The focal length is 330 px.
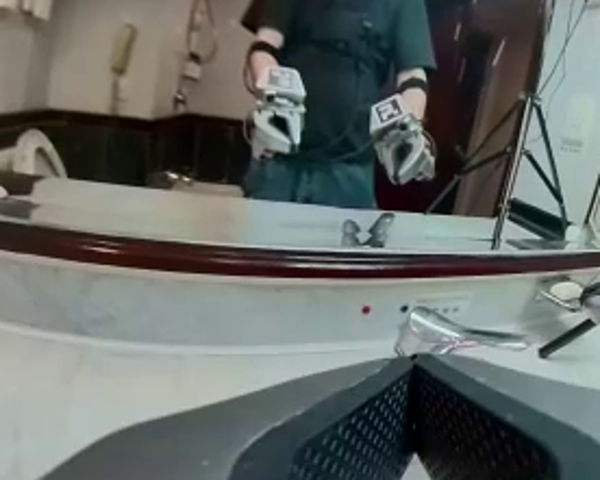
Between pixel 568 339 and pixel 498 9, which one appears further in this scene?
pixel 498 9

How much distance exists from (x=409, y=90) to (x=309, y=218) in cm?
44.9

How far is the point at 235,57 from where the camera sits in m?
2.01

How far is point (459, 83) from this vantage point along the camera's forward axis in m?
1.61

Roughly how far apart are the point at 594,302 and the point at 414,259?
23.1 centimetres

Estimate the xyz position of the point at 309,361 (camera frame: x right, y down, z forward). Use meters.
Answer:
(0.007, 0.146, 0.397)

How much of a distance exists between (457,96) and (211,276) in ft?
6.01

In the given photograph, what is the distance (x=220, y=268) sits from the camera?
1.175 ft

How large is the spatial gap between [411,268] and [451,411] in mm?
316

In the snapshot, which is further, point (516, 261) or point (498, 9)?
point (498, 9)

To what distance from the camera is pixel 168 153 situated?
2.04m

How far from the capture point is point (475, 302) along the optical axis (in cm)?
42.9

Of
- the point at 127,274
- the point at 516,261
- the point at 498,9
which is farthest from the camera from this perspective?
the point at 498,9

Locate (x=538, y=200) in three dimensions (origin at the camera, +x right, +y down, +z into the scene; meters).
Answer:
(0.802, -0.117, 0.912)

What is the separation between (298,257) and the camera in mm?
370

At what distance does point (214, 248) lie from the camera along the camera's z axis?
35.5 centimetres

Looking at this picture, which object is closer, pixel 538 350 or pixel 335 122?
pixel 538 350

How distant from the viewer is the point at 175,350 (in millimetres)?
389

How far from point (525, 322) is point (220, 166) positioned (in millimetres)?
2189

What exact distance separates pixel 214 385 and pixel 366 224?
63.7cm

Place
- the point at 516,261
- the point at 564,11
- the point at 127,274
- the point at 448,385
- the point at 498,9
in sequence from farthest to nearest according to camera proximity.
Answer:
the point at 498,9 → the point at 564,11 → the point at 516,261 → the point at 127,274 → the point at 448,385

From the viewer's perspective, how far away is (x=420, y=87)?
80.4cm

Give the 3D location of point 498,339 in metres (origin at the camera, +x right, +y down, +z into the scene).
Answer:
(0.171, 0.097, 0.256)
